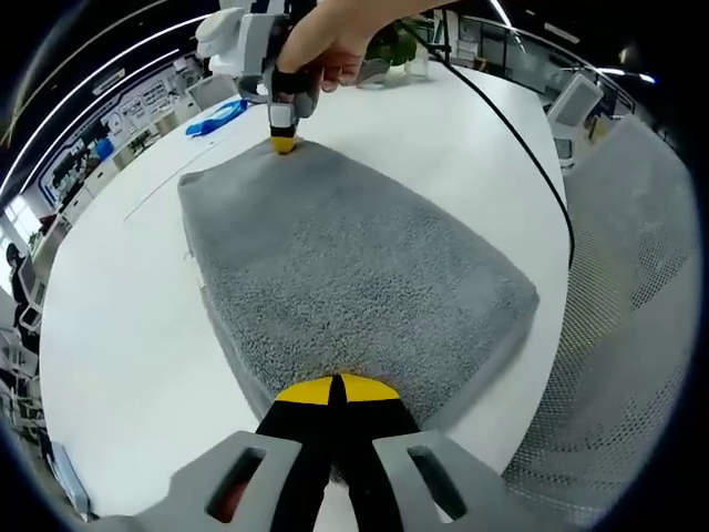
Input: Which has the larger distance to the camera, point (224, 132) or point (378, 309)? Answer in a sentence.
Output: That's point (224, 132).
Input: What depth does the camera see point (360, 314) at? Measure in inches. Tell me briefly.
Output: 4.8 inches or so.
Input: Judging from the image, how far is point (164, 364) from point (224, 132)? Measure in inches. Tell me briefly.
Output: Just about 19.0 inches.
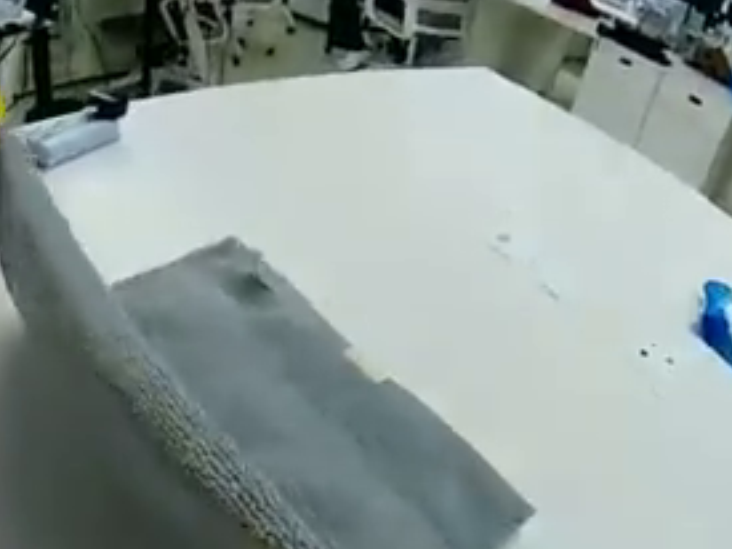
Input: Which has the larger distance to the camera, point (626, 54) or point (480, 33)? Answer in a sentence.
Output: That's point (480, 33).
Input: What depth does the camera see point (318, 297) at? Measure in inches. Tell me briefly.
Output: 18.4 inches or so.
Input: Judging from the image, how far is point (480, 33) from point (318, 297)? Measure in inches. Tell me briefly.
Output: Just about 123.8 inches.
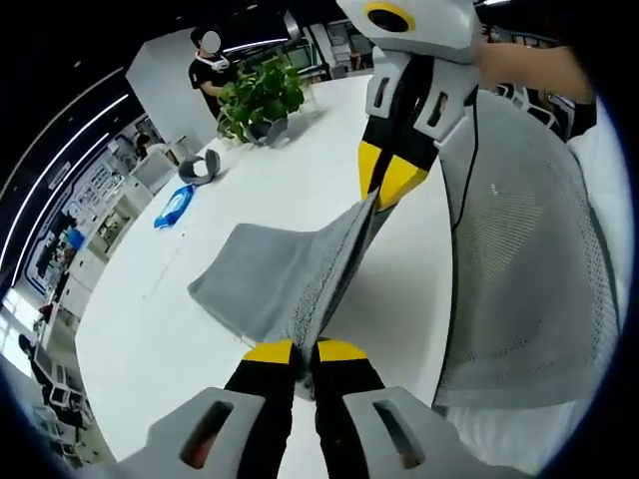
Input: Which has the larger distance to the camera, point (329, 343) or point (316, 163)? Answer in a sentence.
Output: That's point (316, 163).
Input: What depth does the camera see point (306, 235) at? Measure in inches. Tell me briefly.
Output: 13.7 inches or so.
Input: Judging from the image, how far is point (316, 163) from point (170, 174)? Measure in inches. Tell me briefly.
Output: Just about 80.4 inches.
